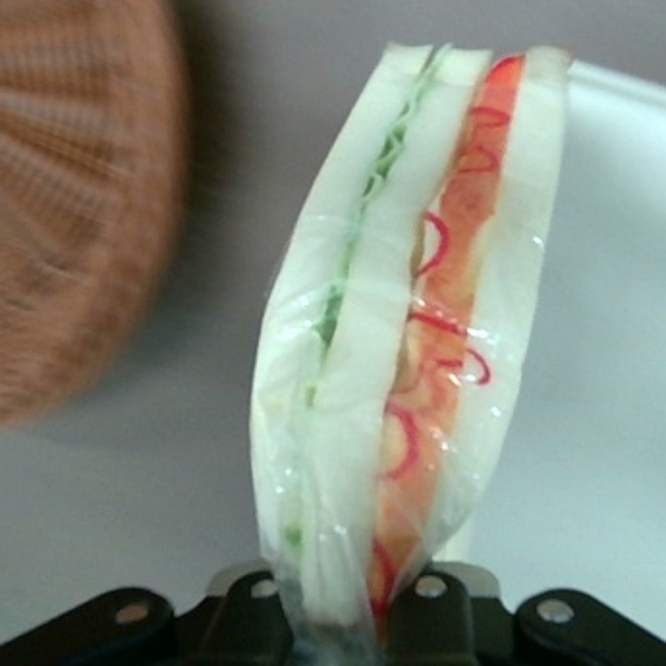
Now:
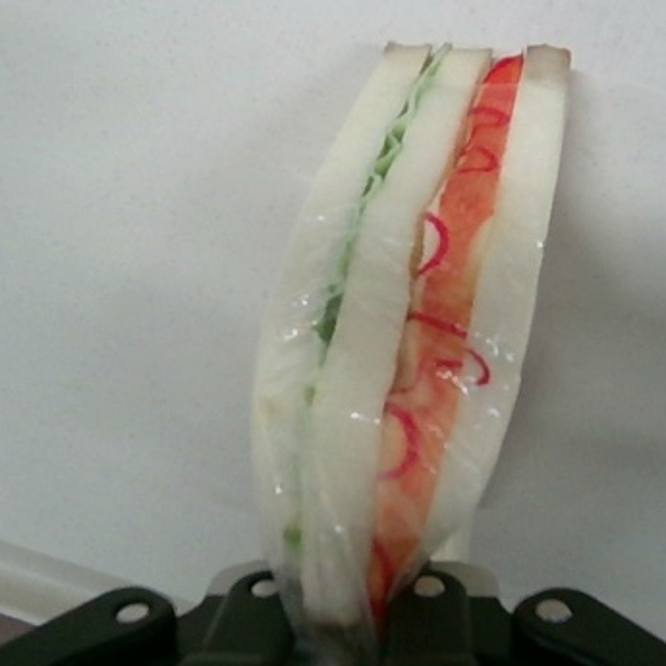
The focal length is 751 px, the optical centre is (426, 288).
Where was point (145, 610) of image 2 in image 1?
on the gripper
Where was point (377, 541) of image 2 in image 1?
moved
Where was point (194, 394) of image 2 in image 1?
[660, 517]
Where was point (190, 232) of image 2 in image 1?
out of view
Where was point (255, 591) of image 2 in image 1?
on the gripper
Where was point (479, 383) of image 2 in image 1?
moved
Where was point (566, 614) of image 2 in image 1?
on the gripper
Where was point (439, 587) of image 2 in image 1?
on the gripper
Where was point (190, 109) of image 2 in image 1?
out of view
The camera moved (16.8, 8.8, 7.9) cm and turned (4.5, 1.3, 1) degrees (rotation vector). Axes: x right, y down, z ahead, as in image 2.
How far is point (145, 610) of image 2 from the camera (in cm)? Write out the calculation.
In image 1: it moves with the camera, so can't triangulate
Depth ≈ 10.9 cm
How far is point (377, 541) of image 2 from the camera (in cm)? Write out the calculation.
In image 1: it moved, so can't triangulate
Depth ≈ 11.8 cm
